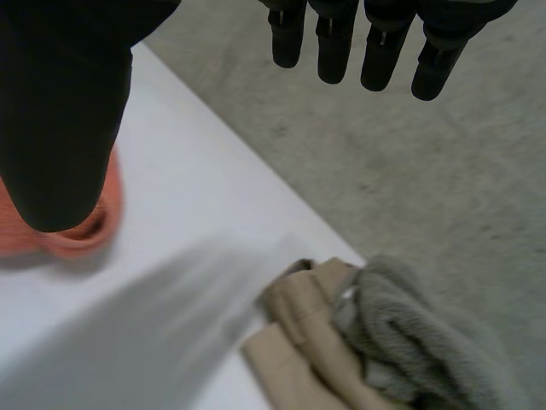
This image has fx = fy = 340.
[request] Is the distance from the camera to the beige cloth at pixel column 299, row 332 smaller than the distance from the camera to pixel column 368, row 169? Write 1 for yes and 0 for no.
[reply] 1
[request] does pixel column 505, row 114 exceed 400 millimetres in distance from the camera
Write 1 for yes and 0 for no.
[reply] 1
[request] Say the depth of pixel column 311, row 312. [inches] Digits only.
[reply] 11.4
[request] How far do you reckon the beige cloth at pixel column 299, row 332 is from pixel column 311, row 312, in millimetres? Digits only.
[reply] 20
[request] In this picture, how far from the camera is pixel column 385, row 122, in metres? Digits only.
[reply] 0.631
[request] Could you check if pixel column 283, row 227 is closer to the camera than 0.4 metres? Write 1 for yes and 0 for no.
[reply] 0
